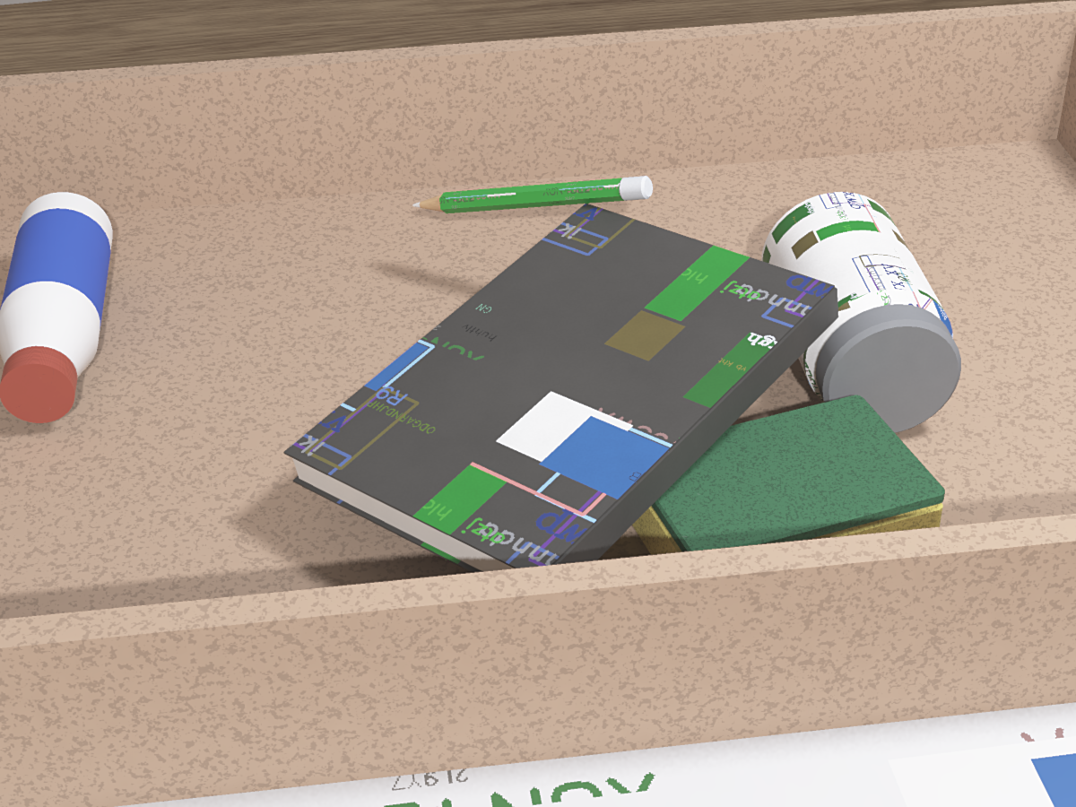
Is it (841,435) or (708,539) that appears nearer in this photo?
(708,539)

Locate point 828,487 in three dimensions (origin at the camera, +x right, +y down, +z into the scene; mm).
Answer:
(107, 31, 639)

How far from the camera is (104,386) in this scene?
75.0 cm

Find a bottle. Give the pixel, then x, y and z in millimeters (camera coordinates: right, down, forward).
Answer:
(53,304), at (-204, -42, 729)

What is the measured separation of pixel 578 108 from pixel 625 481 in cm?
31.2

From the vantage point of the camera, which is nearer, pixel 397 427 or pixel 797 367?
pixel 397 427

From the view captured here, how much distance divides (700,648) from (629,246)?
0.721ft

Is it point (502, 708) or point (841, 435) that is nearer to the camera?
point (502, 708)

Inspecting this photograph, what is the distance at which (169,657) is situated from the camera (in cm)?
53.0

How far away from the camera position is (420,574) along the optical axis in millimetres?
649

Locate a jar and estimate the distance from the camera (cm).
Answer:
(876, 309), 68.2 cm

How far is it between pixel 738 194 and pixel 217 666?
436 mm

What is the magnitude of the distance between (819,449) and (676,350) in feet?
0.22

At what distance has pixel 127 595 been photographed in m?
0.64

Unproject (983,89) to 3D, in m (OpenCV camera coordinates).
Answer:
(0.229, -0.162, 0.892)

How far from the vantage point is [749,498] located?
24.99 inches

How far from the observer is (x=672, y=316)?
0.68 metres

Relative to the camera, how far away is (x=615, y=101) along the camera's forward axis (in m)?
0.87

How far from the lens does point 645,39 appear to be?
0.85 m
